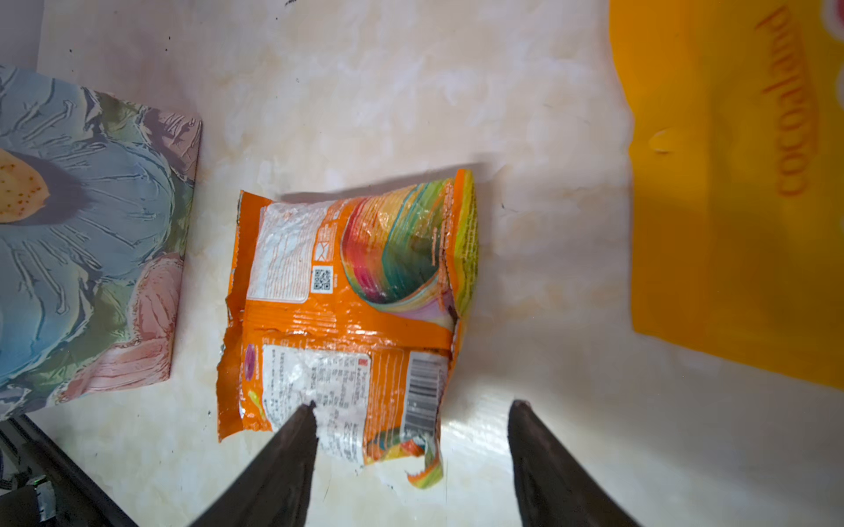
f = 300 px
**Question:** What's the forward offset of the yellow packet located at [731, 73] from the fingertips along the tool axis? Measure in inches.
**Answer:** 1.3 in.

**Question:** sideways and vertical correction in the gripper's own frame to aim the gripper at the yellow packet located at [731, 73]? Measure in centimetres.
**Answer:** Right 9.2 cm / up 9.1 cm.

